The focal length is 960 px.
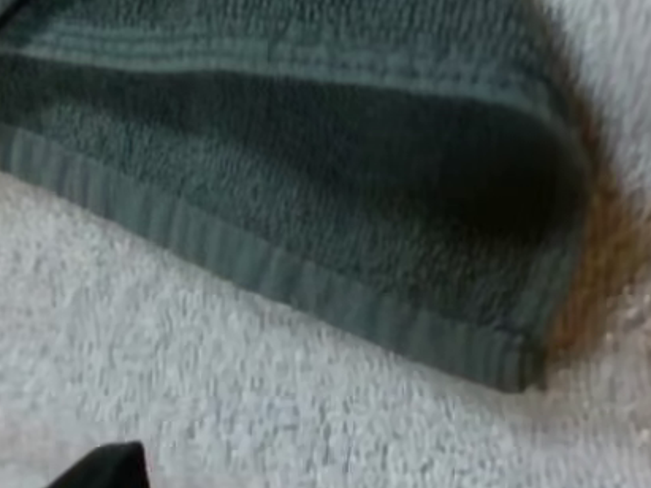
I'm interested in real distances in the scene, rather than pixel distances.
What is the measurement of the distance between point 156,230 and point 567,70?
0.345 feet

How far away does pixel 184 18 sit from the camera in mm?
217

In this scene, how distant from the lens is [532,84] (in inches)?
7.25

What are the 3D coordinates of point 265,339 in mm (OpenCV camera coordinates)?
(-14, 23, 229)

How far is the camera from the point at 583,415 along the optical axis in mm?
197

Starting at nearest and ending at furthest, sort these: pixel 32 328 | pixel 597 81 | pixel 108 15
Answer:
pixel 597 81 < pixel 108 15 < pixel 32 328

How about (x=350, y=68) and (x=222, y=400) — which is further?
(x=222, y=400)

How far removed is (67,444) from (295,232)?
9.2cm

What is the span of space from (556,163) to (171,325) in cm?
10.5

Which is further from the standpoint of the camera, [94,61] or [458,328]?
[94,61]

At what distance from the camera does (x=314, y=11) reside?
0.660ft

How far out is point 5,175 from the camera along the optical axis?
10.21 inches

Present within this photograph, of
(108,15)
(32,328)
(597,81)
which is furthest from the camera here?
(32,328)

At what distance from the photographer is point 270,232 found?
22.2 cm

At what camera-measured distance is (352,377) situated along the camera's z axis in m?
0.220

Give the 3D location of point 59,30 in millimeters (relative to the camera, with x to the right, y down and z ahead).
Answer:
(-63, -50, 234)

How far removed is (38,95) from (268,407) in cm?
9.7

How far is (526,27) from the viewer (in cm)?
18.6

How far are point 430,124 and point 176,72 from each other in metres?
0.063

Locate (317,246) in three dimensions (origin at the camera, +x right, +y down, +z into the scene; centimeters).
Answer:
(-0.2, 0.1, 21.7)

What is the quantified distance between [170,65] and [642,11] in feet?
0.332

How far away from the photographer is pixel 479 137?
0.624ft

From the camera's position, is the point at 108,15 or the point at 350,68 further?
the point at 108,15
